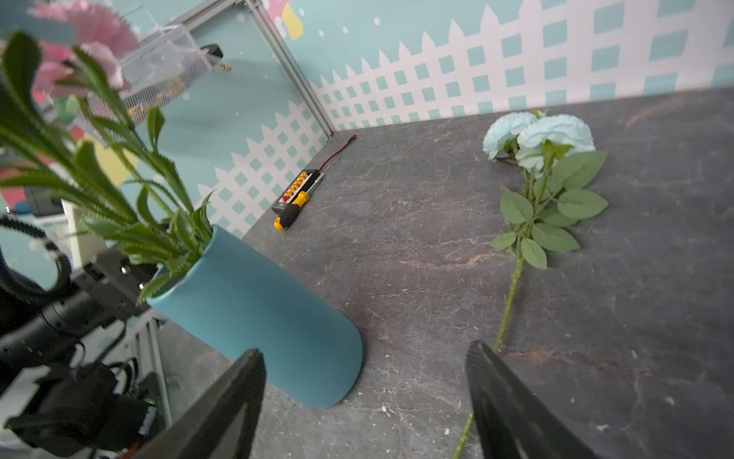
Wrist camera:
The distance between the lens and the point at (655, 161) is twenty-nine centimetres.
Comparing how far the point at (425, 176) and the point at (216, 287) are from the camera, the farther is the point at (425, 176).
The distance between the lens and the point at (195, 196) is sixty-nine centimetres.
